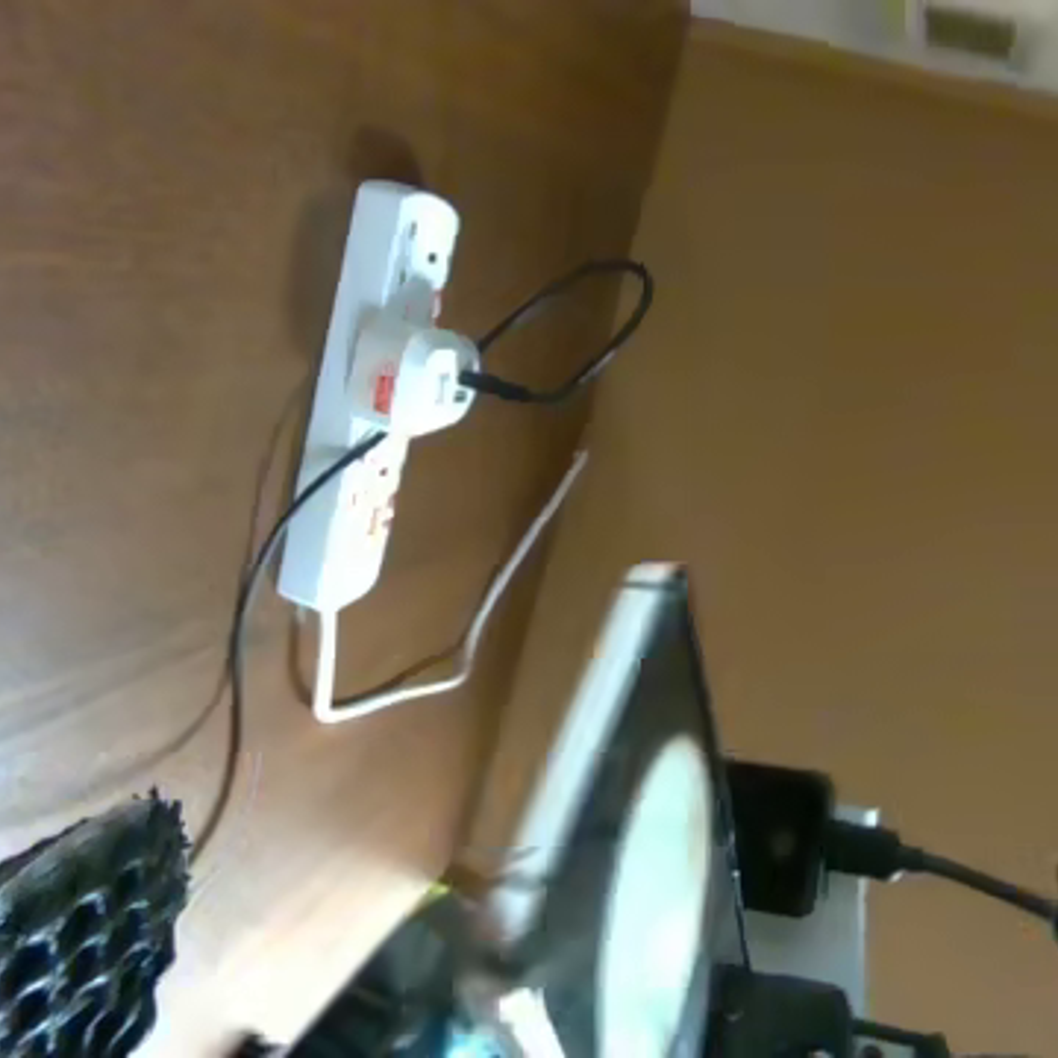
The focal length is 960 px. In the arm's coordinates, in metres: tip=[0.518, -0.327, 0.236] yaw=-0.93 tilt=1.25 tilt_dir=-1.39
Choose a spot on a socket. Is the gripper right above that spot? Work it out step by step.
Socket: pixel (342, 533)
Spot straight below the gripper: left of the image
Offset right in the image ≈ 0.190 m
Offset up in the image ≈ -0.265 m
Image right, in the arm's axes = (cos(yaw), sin(yaw)) = (cos(-0.93), sin(-0.93)) = (0.598, -0.802)
Image up, in the arm's axes = (-sin(yaw), cos(yaw)) = (0.802, 0.598)
Move = offset right × image right + offset up × image up = 0.190 × (0.598, -0.802) + (-0.265) × (0.802, 0.598) = (-0.099, -0.311) m
Target = tip + move = (0.518, -0.327) + (-0.099, -0.311) = (0.419, -0.638) m
Distance to move = √((-0.099)² + (-0.311)²) = 0.326 m
Lined up (within 0.02 m)? 0.326 ≥ 0.02, so no
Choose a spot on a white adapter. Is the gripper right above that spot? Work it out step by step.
White adapter: pixel (436, 374)
Spot straight below the gripper: left of the image
Offset right in the image ≈ 0.239 m
Offset up in the image ≈ -0.192 m
Image right, in the arm's axes = (cos(yaw), sin(yaw)) = (cos(-0.93), sin(-0.93)) = (0.598, -0.802)
Image up, in the arm's axes = (-sin(yaw), cos(yaw)) = (0.802, 0.598)
Move = offset right × image right + offset up × image up = 0.239 × (0.598, -0.802) + (-0.192) × (0.802, 0.598) = (-0.011, -0.306) m
Target = tip + move = (0.518, -0.327) + (-0.011, -0.306) = (0.507, -0.633) m
Distance to move = √((-0.011)² + (-0.306)²) = 0.306 m
Lined up (within 0.02 m)? 0.306 ≥ 0.02, so no
